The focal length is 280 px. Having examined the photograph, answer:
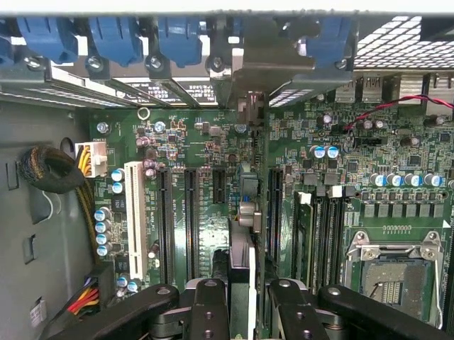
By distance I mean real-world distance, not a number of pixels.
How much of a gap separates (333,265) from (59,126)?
21.7 centimetres

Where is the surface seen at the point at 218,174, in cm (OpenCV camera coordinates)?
(-0.5, 0.1, 20.1)

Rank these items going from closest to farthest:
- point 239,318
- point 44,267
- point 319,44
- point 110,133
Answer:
point 319,44
point 239,318
point 44,267
point 110,133

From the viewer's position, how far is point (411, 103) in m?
0.172

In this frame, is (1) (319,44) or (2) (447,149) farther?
(2) (447,149)

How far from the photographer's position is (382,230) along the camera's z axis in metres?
0.211

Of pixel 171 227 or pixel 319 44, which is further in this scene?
pixel 171 227

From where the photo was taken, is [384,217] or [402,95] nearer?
[402,95]

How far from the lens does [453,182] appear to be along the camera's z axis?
8.08 inches

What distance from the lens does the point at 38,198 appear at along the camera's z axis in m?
0.159

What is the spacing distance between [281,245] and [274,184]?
4.9cm

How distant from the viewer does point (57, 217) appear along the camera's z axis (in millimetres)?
177

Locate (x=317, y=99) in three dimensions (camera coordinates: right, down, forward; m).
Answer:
(0.062, -0.050, 0.190)

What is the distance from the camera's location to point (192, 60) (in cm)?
8.4

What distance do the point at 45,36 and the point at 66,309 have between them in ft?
0.526

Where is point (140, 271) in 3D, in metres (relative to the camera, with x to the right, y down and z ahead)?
(-0.062, 0.071, 0.202)

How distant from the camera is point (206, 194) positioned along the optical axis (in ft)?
0.681

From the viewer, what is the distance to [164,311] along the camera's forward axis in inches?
3.64

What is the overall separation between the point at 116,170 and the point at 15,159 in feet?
0.212

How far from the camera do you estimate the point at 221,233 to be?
21.1 centimetres

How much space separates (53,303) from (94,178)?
86 mm

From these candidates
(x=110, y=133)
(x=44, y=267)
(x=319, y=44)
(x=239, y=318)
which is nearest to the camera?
(x=319, y=44)

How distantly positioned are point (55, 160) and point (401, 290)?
0.261 metres
